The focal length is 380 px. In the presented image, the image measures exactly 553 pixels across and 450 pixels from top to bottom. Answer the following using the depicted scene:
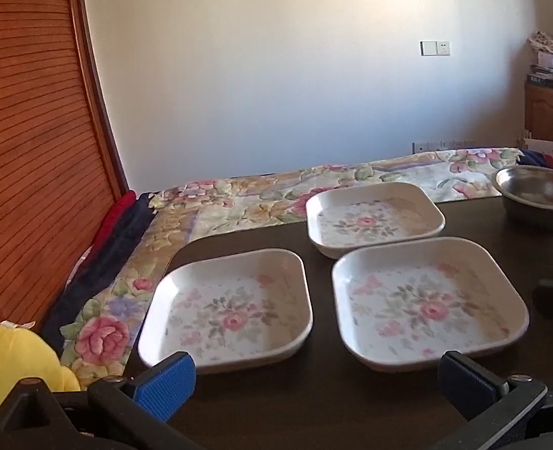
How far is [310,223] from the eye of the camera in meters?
0.430

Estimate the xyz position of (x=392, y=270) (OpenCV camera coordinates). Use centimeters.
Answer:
(11.0, 4.2, 34.7)

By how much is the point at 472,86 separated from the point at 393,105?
0.517 meters

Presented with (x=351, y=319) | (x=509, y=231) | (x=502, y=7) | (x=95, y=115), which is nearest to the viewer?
(x=351, y=319)

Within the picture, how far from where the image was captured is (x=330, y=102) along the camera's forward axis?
2041 millimetres

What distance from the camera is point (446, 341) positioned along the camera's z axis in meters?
0.256

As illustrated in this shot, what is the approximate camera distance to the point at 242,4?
182.4 centimetres

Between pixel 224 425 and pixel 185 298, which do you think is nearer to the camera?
pixel 224 425

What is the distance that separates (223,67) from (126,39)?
0.628 metres

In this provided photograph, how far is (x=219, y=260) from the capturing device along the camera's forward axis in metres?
0.392

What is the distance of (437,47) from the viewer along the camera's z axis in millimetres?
1847

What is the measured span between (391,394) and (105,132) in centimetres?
122.6

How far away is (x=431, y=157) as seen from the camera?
1340mm

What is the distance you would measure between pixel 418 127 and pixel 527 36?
38.06 inches

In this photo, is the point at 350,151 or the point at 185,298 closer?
the point at 185,298

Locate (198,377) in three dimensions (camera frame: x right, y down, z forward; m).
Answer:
(-0.064, 0.119, 0.279)

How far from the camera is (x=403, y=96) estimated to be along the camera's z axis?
1996 millimetres

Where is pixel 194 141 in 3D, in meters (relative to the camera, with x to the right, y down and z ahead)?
(-0.489, -0.498, 2.173)

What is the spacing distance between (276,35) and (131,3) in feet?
2.913

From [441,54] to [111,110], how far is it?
1.958 meters

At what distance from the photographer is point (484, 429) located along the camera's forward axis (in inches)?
2.45

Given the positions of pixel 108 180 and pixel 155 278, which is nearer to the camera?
pixel 155 278

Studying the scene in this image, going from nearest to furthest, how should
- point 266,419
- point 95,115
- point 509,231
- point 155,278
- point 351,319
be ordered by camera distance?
point 266,419 → point 351,319 → point 509,231 → point 155,278 → point 95,115
